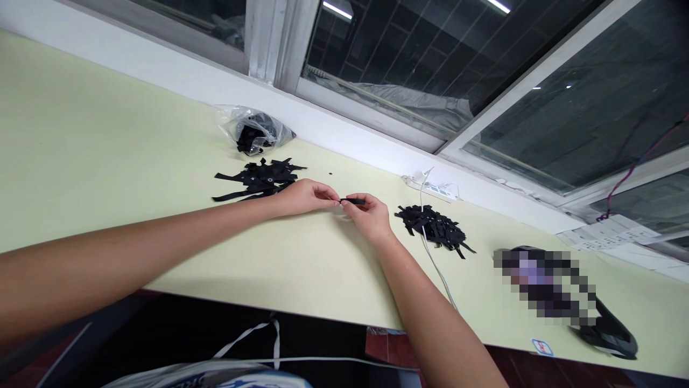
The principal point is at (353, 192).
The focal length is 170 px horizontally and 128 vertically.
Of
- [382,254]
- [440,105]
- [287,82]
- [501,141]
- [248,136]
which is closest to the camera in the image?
[382,254]

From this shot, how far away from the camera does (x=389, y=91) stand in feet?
2.49

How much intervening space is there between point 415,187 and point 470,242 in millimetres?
292

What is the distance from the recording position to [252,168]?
1.254 feet

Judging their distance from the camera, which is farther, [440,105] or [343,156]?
[440,105]

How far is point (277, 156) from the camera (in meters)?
0.48

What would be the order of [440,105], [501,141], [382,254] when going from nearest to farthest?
[382,254] → [440,105] → [501,141]

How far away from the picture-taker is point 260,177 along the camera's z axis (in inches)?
14.65

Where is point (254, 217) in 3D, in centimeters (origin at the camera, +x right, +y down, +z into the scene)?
(-14.0, 4.7, 24.3)

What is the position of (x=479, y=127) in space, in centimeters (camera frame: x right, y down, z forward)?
(44.8, -30.8, 61.7)

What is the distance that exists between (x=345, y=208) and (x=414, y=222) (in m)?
0.22

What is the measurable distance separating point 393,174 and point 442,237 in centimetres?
36.7

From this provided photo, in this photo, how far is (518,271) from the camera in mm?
438

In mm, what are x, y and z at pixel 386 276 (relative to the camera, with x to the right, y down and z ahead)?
(52, 181, 279)

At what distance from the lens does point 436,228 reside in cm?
45.9

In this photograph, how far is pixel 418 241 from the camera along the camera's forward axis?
0.42 metres

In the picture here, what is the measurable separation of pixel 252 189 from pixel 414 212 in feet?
1.35

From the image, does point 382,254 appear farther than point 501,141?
No

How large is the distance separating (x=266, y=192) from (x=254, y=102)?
0.47 metres

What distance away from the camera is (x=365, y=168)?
0.67 meters

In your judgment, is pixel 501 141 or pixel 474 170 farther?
pixel 501 141

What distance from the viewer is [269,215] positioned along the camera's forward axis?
257 mm

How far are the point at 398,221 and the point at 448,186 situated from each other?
0.40m
